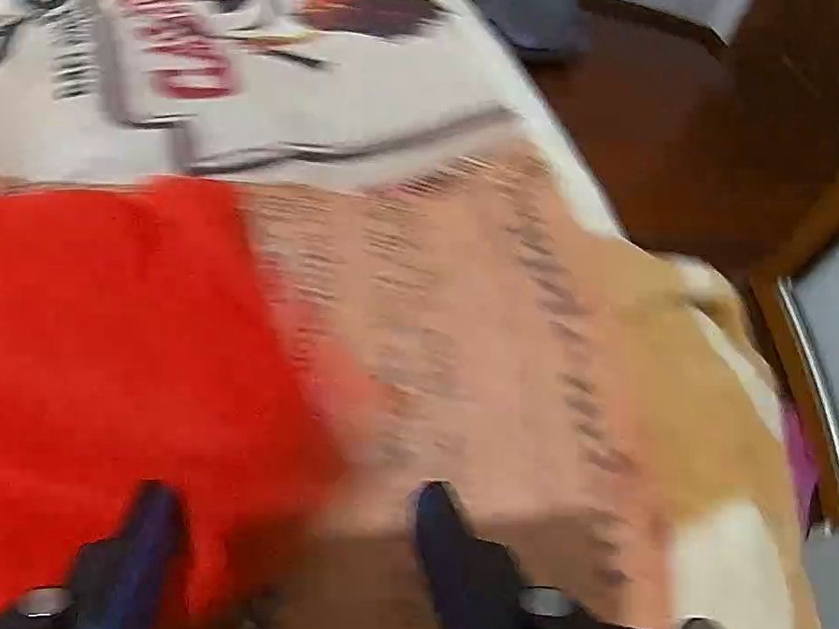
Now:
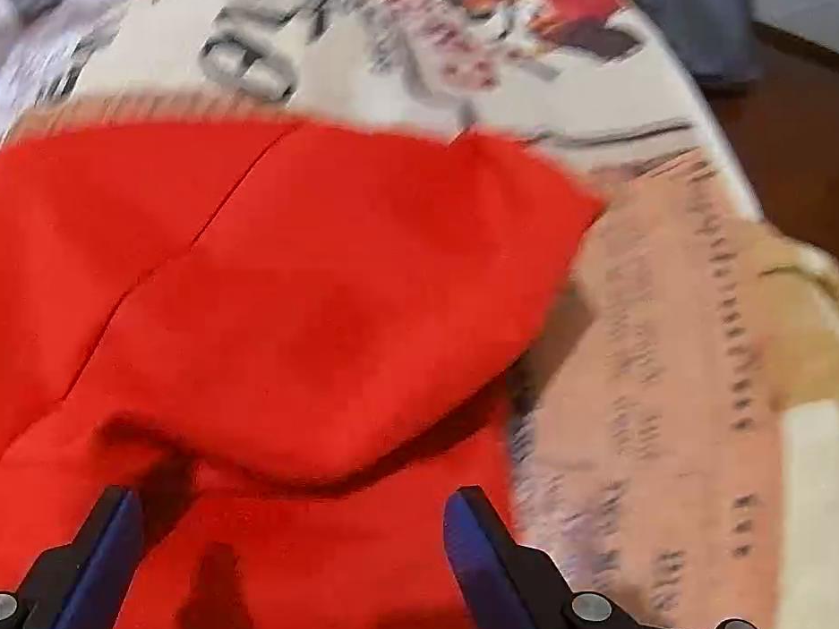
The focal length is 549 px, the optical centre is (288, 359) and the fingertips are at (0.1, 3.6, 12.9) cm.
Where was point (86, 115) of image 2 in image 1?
out of view
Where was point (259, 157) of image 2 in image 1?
out of view
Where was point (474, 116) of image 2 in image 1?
[196, 138]
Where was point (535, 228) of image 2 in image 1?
[243, 297]
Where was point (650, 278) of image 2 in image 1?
[461, 335]
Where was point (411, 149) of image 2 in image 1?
[74, 208]
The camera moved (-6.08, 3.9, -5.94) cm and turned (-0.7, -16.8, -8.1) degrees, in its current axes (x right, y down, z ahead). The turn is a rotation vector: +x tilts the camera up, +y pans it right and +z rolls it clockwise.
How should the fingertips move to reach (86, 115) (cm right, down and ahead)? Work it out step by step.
In image 1: out of view, so can't triangulate
Depth ~ 26.0 cm
Right of the camera ~ -10.9 cm
Down from the camera ~ -13.1 cm
Offset = (right, down, depth) - fingertips = (-10.9, -13.1, 26.0) - (0.1, 3.6, 12.9) = (-11.0, -16.7, 13.1) cm
Between the fingers? no
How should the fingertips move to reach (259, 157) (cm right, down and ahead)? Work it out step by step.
In image 1: out of view, so can't triangulate
Depth ~ 20.9 cm
Right of the camera ~ -1.2 cm
Down from the camera ~ -8.1 cm
Offset = (right, down, depth) - fingertips = (-1.2, -8.1, 20.9) - (0.1, 3.6, 12.9) = (-1.3, -11.7, 8.0) cm
Between the fingers? no
